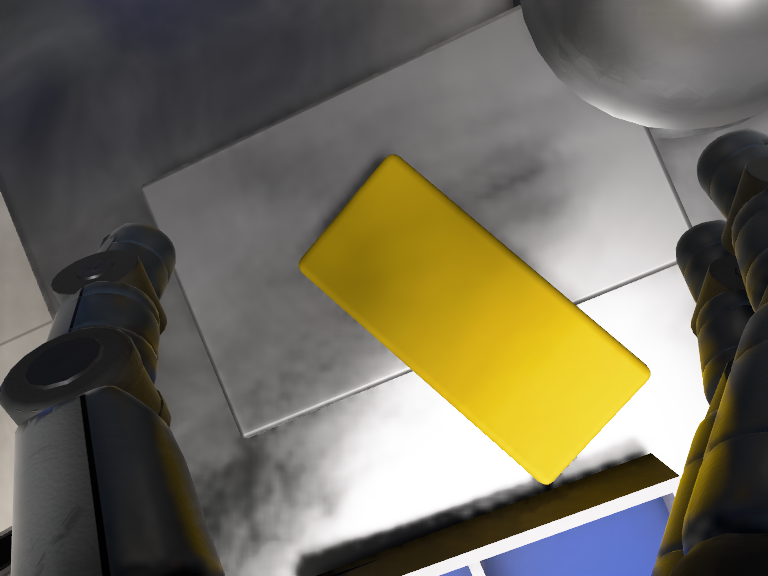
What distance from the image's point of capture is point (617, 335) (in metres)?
0.22

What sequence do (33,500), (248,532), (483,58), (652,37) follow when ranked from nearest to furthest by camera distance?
(33,500)
(652,37)
(483,58)
(248,532)

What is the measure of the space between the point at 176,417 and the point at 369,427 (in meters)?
0.10

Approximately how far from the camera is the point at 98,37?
0.801ft

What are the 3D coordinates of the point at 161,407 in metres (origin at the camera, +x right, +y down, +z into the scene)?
(-0.042, 0.022, 0.092)

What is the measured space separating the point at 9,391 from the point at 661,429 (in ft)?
0.77

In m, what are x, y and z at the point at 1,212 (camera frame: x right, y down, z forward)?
(-0.966, -0.191, 1.235)

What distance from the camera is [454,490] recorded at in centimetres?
22.9

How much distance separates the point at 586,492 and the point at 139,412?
19.6cm

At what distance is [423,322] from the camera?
187 millimetres

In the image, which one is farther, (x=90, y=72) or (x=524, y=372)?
(x=90, y=72)

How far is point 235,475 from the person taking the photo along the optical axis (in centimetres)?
24.0

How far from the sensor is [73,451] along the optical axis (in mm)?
65

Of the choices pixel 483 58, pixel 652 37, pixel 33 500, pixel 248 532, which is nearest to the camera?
pixel 33 500

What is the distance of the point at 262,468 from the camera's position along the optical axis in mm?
238

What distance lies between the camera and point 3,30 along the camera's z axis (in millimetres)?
249

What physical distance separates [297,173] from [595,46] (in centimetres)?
13.2

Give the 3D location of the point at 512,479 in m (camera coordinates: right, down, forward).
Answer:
(0.059, 0.088, 0.226)

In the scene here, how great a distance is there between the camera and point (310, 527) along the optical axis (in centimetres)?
23.6

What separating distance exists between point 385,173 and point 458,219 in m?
0.03

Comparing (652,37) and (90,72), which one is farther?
(90,72)

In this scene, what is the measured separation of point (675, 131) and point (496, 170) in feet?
0.25
